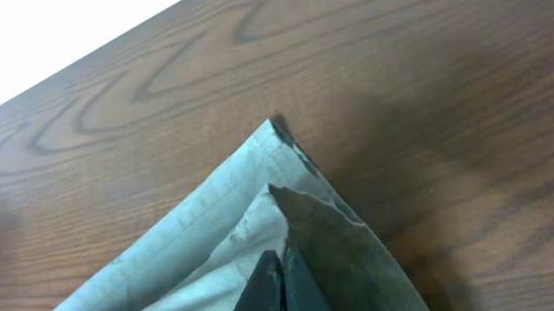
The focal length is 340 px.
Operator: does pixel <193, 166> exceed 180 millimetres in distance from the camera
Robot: yes
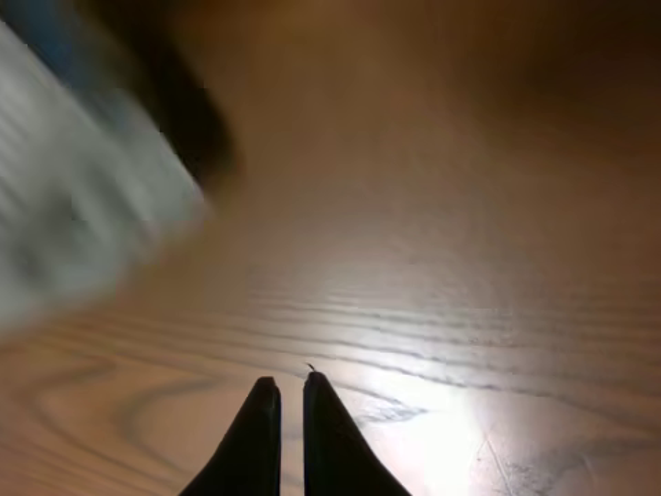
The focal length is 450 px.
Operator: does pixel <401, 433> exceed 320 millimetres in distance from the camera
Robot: no
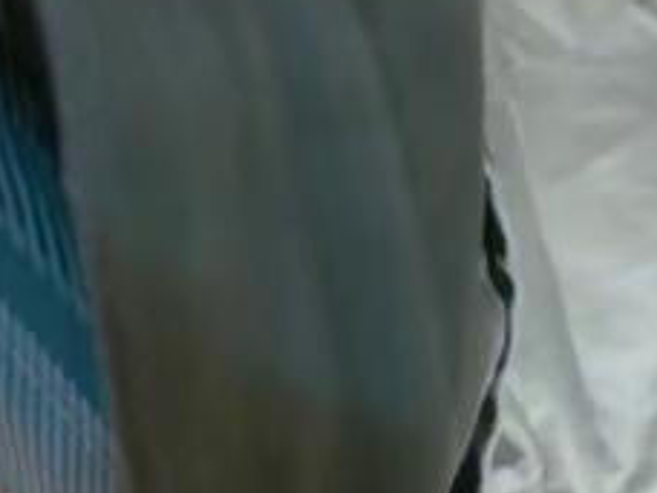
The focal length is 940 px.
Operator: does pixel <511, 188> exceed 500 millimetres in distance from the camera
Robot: no
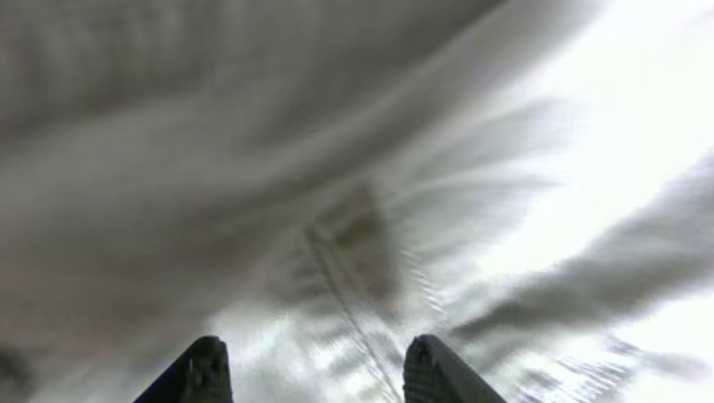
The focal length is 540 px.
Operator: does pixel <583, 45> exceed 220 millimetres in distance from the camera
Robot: no
